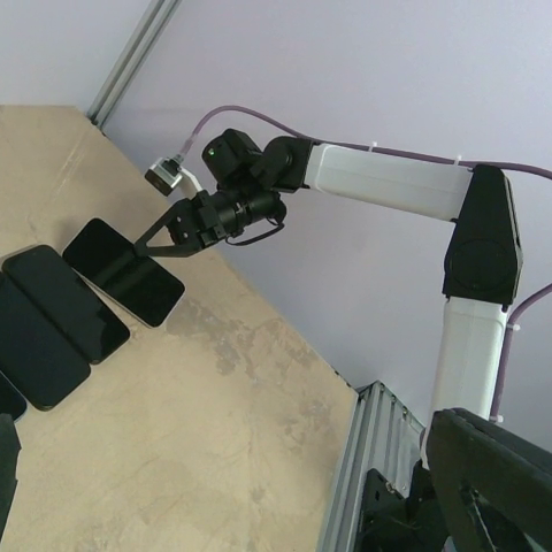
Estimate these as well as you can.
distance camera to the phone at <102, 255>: 54 cm.
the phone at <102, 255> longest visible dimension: 14 cm.
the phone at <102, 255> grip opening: 6 cm.
